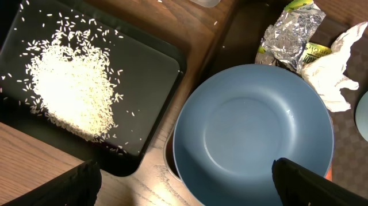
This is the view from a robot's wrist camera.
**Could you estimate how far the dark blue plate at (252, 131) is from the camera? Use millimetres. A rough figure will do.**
~278 mm

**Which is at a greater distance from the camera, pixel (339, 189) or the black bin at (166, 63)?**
The black bin at (166, 63)

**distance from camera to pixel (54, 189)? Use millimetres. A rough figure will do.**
~64 mm

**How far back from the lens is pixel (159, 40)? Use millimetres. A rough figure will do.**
~264 mm

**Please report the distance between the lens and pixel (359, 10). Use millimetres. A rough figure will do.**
~270 mm

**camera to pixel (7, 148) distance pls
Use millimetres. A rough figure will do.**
~284 mm

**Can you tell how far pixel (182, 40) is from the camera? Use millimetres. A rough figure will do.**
~272 mm

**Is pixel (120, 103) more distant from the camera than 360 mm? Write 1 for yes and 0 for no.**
0

